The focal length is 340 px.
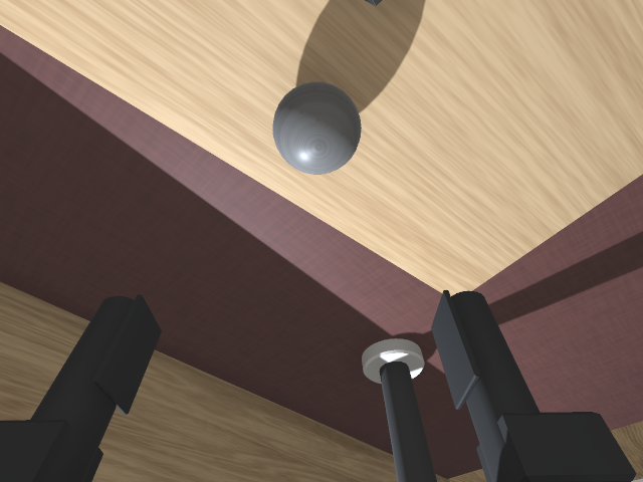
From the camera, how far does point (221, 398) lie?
0.520 meters

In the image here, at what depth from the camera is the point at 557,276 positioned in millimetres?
416

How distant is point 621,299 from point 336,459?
0.522 meters

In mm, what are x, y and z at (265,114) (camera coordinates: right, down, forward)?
(-46, -105, 282)

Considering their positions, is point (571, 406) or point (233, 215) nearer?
point (233, 215)

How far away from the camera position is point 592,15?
24.5 centimetres

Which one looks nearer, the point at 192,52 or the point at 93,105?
the point at 192,52

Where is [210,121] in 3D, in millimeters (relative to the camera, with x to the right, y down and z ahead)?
(-93, -100, 284)

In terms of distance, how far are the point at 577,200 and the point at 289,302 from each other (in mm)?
334

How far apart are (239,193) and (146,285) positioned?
0.179m

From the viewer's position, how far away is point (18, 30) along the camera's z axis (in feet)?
0.788

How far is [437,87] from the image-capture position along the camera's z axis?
273 millimetres

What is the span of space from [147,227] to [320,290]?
20.6cm

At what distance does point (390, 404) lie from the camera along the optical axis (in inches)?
17.42

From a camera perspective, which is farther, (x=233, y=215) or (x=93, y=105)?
(x=233, y=215)

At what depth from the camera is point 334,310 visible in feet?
1.454

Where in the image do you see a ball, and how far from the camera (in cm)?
(316, 128), 22.6 cm

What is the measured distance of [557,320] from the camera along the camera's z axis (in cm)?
47.1
